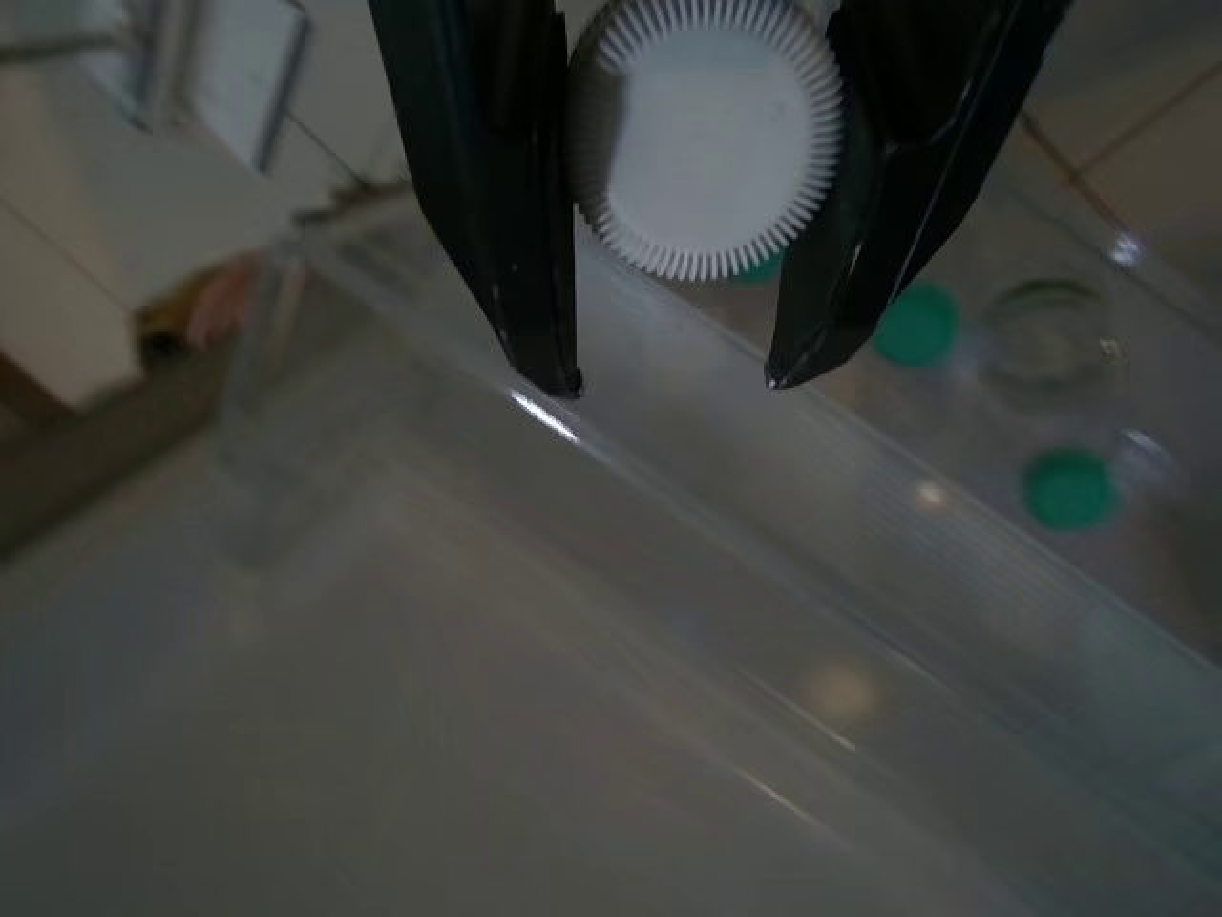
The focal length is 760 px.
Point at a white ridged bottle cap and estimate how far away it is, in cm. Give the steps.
Pixel: (701, 132)
Edges: (569, 140), (839, 140)
Size in pixels = 839 - 569 = 270 px
Real size ≈ 2.7 cm
Distance = focal length × real size / size in pixels = 760 × 2.7 / 270 = 7.6 cm
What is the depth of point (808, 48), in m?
0.070
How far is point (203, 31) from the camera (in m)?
0.868
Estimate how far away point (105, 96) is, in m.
0.990
